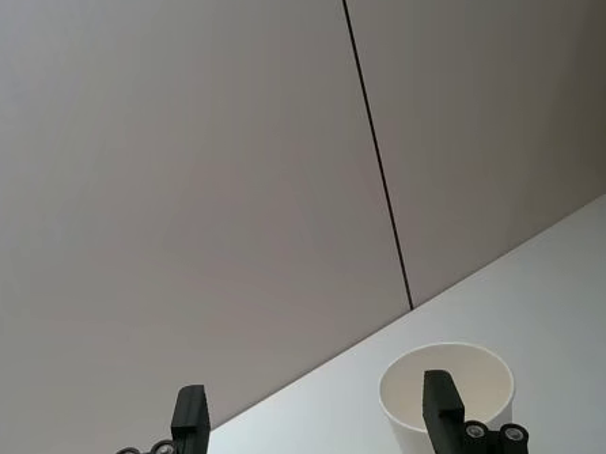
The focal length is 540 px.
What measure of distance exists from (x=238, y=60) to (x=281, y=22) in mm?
56

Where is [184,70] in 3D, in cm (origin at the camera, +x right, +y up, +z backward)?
(-10.1, 13.4, -45.3)

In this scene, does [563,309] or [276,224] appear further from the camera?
[563,309]

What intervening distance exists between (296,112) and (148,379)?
29.0cm

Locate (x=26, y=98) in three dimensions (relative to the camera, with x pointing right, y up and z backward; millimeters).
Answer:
(-209, 97, -397)

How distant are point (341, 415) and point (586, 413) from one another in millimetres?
212

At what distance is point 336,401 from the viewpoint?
0.536 metres

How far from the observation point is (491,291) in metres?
0.643

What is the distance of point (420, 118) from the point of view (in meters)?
0.597

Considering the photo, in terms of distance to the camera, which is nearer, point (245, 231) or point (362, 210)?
point (245, 231)

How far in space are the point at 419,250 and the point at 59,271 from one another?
1.298 feet

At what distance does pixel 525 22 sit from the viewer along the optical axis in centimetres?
64.1

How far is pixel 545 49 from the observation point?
66.9 cm

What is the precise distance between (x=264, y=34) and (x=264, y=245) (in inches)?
7.82

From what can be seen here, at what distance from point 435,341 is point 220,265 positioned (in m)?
0.249

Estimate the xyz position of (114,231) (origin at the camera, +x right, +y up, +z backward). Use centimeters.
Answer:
(-16.0, -0.4, -45.3)

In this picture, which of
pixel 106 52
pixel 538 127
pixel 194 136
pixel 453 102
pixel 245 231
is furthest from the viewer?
pixel 538 127

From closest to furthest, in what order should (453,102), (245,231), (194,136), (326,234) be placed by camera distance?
(194,136), (245,231), (326,234), (453,102)

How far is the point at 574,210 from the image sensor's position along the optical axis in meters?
0.774

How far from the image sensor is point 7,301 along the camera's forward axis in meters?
0.420

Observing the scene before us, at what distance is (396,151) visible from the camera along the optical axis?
1.937 feet

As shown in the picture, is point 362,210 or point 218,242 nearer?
point 218,242

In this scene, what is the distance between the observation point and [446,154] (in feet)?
2.059
